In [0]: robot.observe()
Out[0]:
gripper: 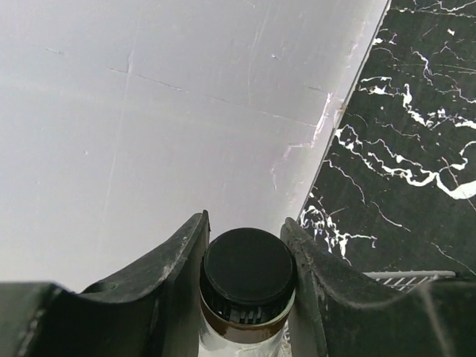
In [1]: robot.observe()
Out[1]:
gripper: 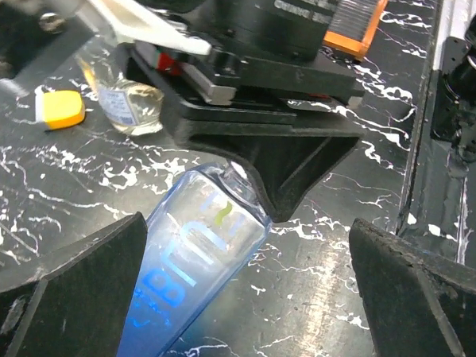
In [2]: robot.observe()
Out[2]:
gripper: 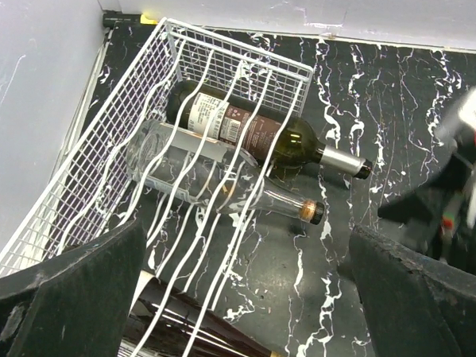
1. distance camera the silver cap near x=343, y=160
About 46.0 cm
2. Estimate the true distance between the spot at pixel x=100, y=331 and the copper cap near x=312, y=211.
About 34.4 cm
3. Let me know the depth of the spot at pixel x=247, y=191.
About 44.4 cm
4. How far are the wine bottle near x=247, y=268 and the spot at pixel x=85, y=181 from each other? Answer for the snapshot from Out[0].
About 32.3 cm
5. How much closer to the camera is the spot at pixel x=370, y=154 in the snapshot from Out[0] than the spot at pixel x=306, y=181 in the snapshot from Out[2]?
15.9 cm
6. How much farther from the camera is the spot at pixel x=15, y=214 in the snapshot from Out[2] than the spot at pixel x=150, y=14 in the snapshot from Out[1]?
36.8 cm
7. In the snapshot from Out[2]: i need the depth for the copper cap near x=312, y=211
About 42.2 cm
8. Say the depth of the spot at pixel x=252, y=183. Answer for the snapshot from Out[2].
About 44.4 cm
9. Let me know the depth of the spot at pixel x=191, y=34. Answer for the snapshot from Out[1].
About 11.8 cm
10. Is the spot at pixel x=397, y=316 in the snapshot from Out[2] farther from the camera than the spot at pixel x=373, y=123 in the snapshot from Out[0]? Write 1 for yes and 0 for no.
0
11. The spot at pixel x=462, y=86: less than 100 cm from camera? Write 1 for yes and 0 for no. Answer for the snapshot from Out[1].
1
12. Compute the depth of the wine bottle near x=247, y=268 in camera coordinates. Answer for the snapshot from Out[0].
About 10.3 cm
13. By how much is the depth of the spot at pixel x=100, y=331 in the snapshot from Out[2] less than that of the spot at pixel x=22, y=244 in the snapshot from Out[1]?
26.9 cm
